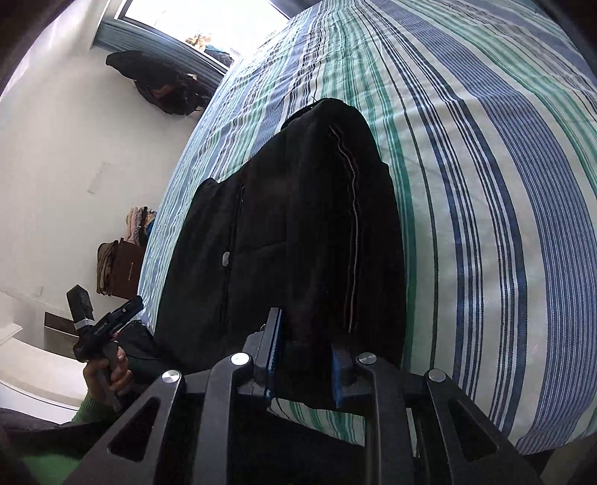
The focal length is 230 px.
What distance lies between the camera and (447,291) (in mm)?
114

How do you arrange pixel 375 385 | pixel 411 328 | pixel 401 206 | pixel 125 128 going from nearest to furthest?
1. pixel 375 385
2. pixel 411 328
3. pixel 401 206
4. pixel 125 128

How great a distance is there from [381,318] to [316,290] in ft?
0.14

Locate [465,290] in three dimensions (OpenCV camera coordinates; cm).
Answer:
(9.4, 2.0, 10.7)

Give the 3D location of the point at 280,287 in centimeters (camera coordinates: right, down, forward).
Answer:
(-1.2, 1.7, 12.6)

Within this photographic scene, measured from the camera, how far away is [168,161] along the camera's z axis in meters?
1.95

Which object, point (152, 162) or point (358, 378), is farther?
point (152, 162)

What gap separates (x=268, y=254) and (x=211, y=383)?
8.3 cm

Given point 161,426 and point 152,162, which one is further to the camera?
point 152,162

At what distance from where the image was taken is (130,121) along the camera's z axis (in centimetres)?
154.5

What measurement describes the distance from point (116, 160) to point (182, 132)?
0.86 meters

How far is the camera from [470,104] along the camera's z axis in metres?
0.12

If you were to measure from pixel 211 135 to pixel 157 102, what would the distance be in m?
2.08

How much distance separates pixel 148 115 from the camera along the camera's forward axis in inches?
67.14

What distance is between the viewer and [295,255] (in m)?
0.11

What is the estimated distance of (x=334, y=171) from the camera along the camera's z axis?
0.11 metres

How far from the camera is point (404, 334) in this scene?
113 millimetres

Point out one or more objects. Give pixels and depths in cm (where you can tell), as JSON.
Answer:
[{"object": "brown dresser", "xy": [123, 269], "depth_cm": 124.2}, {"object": "pants", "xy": [298, 223], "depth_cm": 11.2}, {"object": "silver button", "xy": [225, 257]}]
